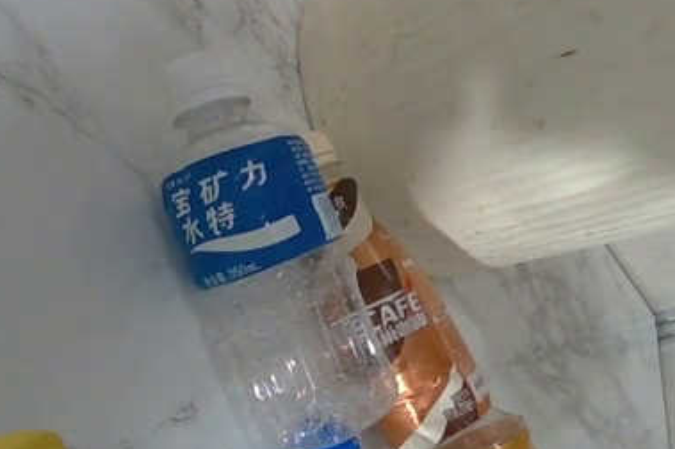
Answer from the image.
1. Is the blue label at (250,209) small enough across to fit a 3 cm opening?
no
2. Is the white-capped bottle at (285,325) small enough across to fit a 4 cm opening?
no
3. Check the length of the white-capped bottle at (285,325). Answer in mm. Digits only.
161
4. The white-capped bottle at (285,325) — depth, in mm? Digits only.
263
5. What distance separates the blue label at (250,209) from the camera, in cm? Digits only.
25.7
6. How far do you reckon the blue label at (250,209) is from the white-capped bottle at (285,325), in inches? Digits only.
1.8
